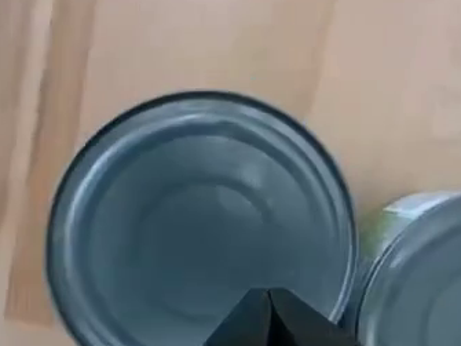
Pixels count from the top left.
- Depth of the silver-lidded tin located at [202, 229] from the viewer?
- approx. 5.0 in
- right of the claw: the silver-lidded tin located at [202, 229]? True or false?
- false
